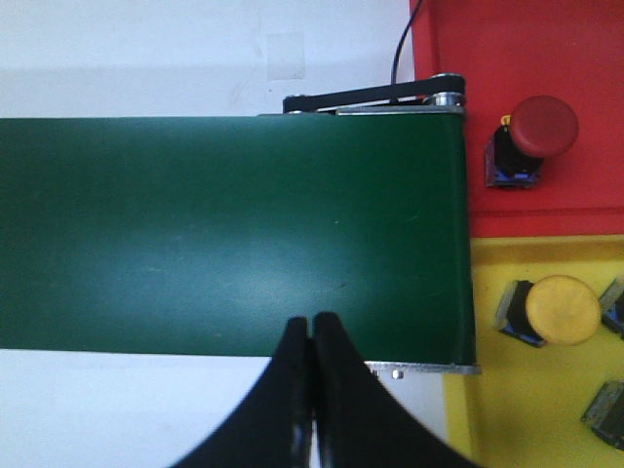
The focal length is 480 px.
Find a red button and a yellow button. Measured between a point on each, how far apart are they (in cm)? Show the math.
Red button: at (544, 124), depth ≈ 28.1 cm
Yellow button: at (562, 304), depth ≈ 26.1 cm
Difference in the image plane ≈ 10.1 cm
Depth difference = 28.1 - 26.1 = 2.0 cm
Distance = sqrt(difference in the image plane^2 + depth difference^2) = sqrt(10.1^2 + 2.0^2) = 10.3 cm
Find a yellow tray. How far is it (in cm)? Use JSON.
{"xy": [514, 414], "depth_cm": 32.3}
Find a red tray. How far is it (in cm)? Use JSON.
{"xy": [517, 51], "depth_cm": 37.5}
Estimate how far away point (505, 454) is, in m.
0.318
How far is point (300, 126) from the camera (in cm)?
30.1
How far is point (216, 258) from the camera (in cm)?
28.9
